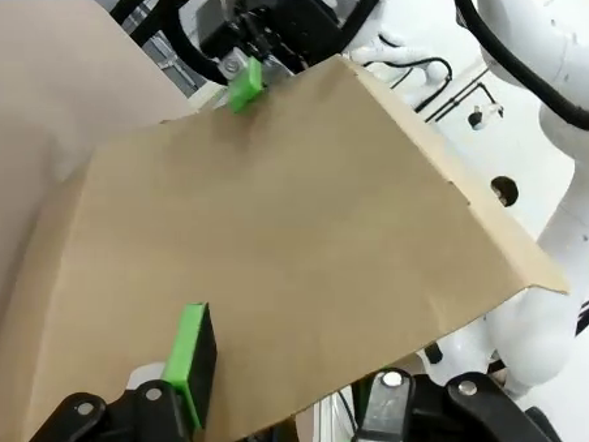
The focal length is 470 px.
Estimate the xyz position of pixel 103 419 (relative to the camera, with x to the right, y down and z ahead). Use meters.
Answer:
(-0.044, 0.047, 0.098)

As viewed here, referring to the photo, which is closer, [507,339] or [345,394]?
[507,339]

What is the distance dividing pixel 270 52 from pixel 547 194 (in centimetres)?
350.4

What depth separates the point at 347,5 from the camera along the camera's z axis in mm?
371

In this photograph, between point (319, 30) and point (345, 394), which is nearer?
point (319, 30)

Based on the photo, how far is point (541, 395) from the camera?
2331 millimetres

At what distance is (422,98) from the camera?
7.288 ft

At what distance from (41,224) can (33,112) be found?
0.15 metres

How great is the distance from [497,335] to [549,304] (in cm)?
10.0

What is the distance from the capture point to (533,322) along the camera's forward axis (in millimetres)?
610

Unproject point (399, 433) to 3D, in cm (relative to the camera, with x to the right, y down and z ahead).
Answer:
(2.2, 4.5, 9.2)

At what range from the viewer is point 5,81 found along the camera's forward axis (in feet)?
1.25

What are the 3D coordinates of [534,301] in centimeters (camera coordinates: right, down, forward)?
(35.2, 12.1, 62.5)

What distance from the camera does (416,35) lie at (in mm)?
3943

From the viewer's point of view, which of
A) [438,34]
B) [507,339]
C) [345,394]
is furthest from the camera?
[438,34]

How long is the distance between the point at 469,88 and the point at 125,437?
114.78 inches

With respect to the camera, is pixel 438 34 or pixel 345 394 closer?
pixel 345 394

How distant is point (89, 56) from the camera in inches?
22.01

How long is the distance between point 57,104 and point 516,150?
3363 mm

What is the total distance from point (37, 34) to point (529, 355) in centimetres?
77.5

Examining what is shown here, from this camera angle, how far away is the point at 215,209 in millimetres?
220

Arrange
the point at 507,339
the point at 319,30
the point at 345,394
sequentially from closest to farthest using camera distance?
the point at 319,30
the point at 507,339
the point at 345,394

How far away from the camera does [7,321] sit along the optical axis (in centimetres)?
24.6
